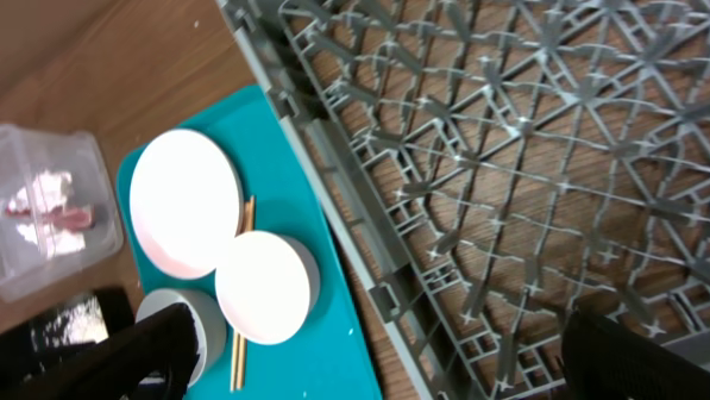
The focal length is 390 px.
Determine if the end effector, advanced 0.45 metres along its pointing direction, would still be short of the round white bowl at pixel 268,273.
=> No
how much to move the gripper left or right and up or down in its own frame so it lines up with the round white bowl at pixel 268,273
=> It's 0.126 metres left and 0.203 metres down.
